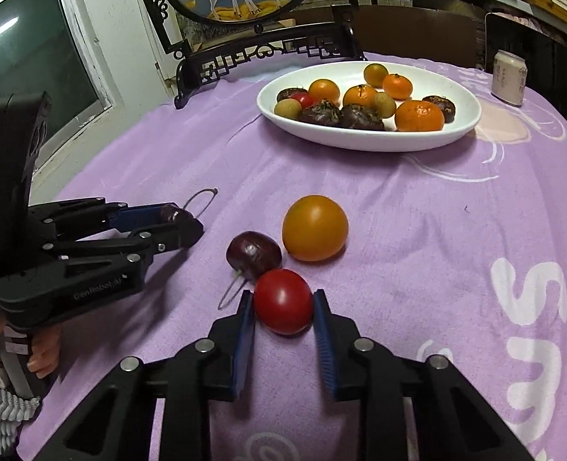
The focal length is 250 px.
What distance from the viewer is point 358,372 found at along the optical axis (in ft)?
0.23

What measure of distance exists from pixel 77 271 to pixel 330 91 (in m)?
0.28

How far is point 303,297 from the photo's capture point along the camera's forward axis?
111 millimetres

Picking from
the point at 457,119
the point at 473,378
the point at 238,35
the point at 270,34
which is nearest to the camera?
the point at 473,378

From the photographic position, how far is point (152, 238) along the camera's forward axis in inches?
5.01

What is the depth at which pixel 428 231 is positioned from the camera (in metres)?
0.14

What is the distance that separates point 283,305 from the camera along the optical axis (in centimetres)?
10.8

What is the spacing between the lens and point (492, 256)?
117 millimetres

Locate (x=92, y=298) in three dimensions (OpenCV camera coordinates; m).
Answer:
(-0.083, 0.029, 0.084)

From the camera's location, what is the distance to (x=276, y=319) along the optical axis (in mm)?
109

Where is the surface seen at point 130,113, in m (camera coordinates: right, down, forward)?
(-0.818, -0.628, 1.069)

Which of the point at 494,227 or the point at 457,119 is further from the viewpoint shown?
the point at 457,119

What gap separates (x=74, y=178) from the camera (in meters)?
0.36

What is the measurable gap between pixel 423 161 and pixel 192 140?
265mm

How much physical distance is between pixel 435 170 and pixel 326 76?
0.780ft

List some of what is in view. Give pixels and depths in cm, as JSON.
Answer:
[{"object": "red cherry tomato", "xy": [283, 302], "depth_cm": 10.9}, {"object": "orange-yellow tomato", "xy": [315, 227], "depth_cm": 13.0}]

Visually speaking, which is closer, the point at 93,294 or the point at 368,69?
the point at 93,294

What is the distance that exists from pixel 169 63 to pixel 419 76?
4.638 ft
